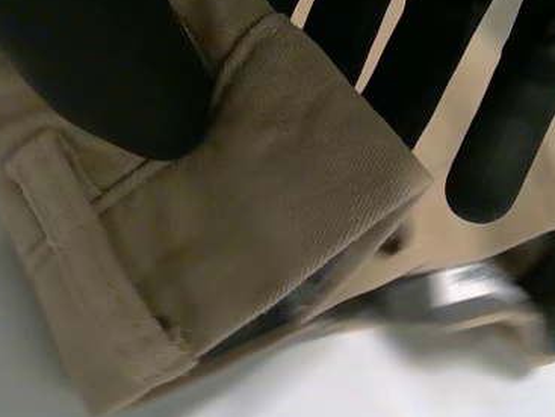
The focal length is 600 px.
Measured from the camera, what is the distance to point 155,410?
0.155m

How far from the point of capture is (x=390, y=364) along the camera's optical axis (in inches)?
8.90

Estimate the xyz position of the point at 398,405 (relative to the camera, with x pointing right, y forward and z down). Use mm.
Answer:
(44, 217, 72)

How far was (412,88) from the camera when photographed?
0.132 m

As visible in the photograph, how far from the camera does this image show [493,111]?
120mm

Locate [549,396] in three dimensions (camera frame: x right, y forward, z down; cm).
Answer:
(14.2, 30.6, 9.8)

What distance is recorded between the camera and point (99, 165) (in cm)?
12.5

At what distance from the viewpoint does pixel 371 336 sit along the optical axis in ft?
0.744

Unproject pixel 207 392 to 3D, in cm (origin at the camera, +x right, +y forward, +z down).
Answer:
(-1.9, 16.8, 5.2)

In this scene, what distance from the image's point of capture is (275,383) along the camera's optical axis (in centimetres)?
18.6

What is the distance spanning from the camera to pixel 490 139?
12.0 centimetres

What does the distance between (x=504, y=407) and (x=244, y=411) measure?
15.2 cm

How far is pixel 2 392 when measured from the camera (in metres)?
0.134
